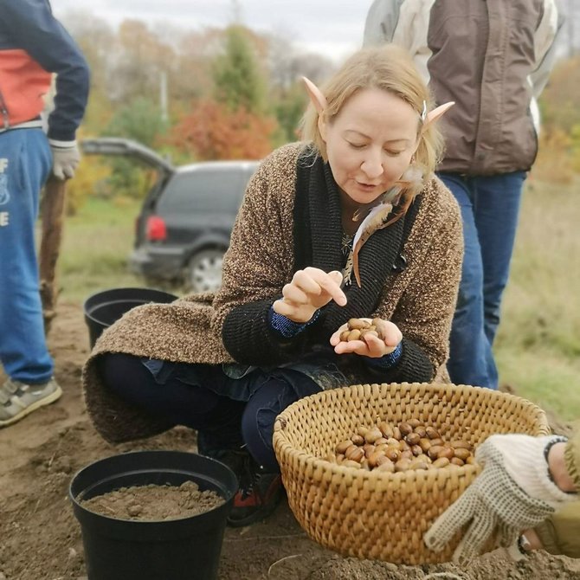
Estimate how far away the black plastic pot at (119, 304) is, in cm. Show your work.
Edge pixels: (90, 347), (177, 297)
Physical size: about 42.8 cm
Size in the image = sqrt((177 - 90)^2 + (347 - 297)^2) = 100 px
Focal length: about 790 px
Distance from the camera = focal length * physical size / size in the image = 790 * 42.8 / 100 = 338.1 cm
